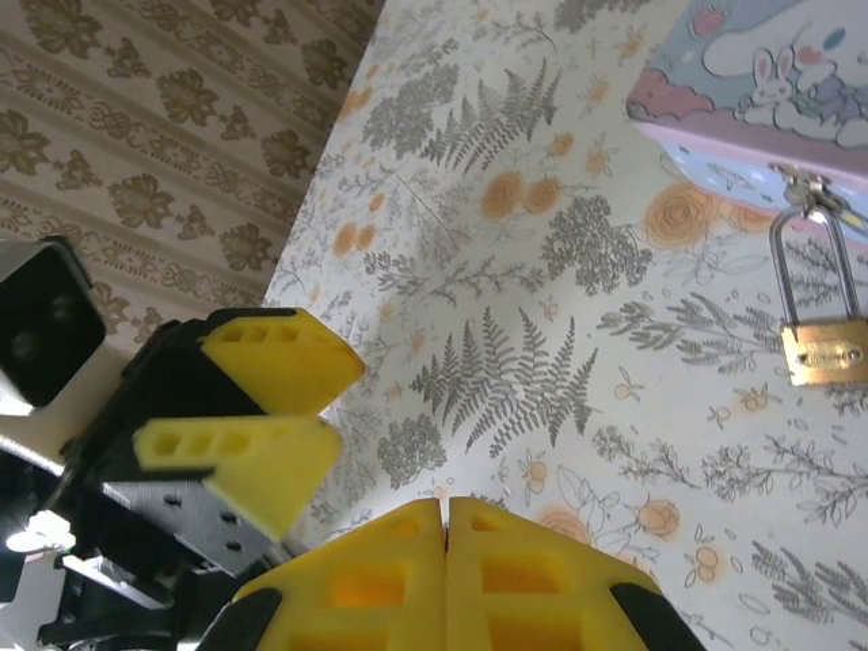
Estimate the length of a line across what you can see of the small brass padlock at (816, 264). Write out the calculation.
Real size ≈ 7.6 cm
Opposite edges: (808, 193), (831, 382)
Apparent size = √((831 − 808)² + (382 − 193)²) = 190 px
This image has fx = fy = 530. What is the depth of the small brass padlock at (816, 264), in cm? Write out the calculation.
Distance = focal length × real size / apparent size = 530 × 7.6 / 190 = 21.2 cm
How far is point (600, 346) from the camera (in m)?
0.303
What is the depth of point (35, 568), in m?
0.356
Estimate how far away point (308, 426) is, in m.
0.169
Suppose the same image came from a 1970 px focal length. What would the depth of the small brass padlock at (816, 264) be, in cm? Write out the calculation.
Distance = focal length × real size / apparent size = 1970 × 7.6 / 190 = 78.8 cm
